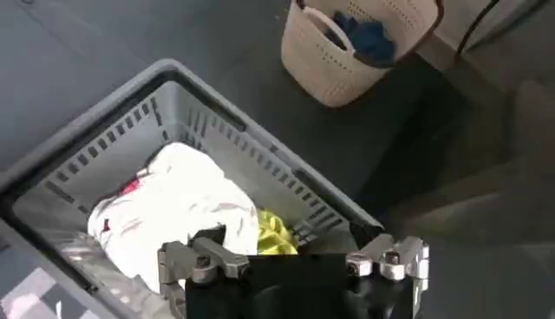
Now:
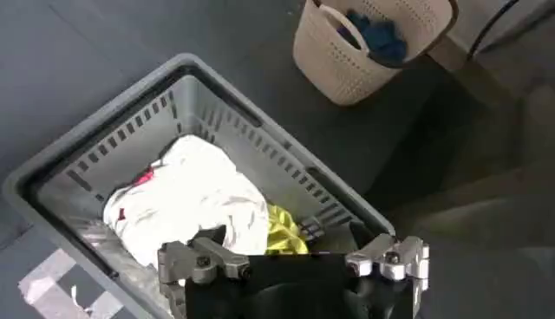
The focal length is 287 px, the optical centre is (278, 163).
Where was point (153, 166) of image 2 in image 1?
[138, 175]
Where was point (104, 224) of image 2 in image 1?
[88, 237]
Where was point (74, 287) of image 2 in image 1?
[58, 303]
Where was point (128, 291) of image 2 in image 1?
[109, 307]
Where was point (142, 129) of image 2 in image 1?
[124, 138]
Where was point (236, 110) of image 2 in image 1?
[220, 115]
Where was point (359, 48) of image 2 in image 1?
[345, 49]
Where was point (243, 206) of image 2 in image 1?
[232, 213]
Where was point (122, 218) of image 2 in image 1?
[107, 229]
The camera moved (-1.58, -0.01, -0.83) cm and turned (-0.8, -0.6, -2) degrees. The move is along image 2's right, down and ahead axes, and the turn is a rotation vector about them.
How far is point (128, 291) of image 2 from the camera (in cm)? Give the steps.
Match in image 1: (109, 307)
Lens distortion: small
Corrected for the turn = (109, 307) rotated by (0.8, 0.6, 2) degrees = (109, 295)
Shift in x = 109 - 128 = -19 px
Pixels from centre = 109 - 278 = -169 px
Depth = (focal length · move right - pixels from centre · move ahead) / shift = (287 · (-1.58) - (-169) · (-0.83)) / (-19) = (-453.46 - 140.27) / (-19) = -593.73 / (-19) = 31.2 cm
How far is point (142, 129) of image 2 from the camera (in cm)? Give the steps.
Match in image 1: (124, 138)
Lens distortion: small
Corrected for the turn = (124, 138) rotated by (0.8, 0.6, 2) degrees = (129, 129)
Shift in x = 129 - 142 = -13 px
Pixels from centre = 129 - 278 = -149 px
Depth = (focal length · move right - pixels from centre · move ahead) / shift = (287 · (-1.58) - (-149) · (-0.83)) / (-13) = (-453.46 - 123.67) / (-13) = -577.13 / (-13) = 44.4 cm
